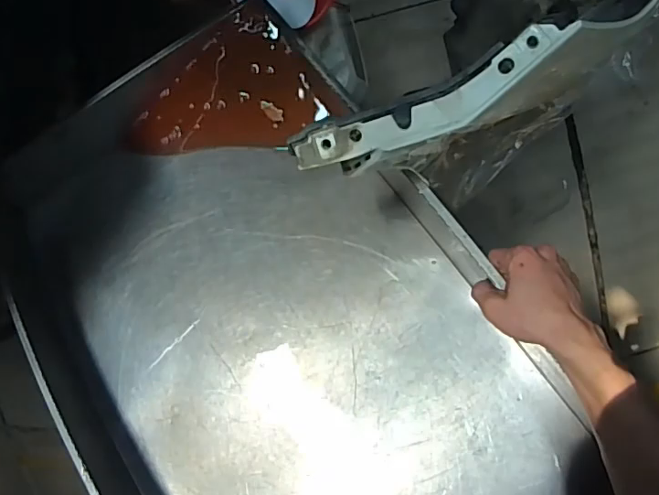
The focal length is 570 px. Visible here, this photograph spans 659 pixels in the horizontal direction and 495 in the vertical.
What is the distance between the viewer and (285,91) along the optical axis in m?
0.67

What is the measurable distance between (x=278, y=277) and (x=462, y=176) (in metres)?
0.24

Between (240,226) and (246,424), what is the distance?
0.24 metres

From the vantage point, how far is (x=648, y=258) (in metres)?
1.04

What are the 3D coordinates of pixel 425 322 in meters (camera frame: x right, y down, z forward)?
(0.103, 0.082, 0.600)

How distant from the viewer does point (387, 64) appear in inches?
42.27

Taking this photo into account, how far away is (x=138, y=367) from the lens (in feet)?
2.10

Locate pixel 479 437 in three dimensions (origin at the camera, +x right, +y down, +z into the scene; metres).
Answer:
(0.152, 0.203, 0.549)

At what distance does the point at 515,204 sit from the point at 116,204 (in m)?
0.71

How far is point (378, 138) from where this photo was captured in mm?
442

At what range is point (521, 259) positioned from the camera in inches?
18.17

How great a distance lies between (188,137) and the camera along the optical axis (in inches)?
27.90

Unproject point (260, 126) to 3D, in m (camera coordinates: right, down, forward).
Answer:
(-0.087, -0.149, 0.691)

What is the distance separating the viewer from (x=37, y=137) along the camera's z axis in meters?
0.70

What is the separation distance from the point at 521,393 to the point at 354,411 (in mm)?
175

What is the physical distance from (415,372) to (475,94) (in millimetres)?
311

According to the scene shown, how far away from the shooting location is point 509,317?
17.94 inches
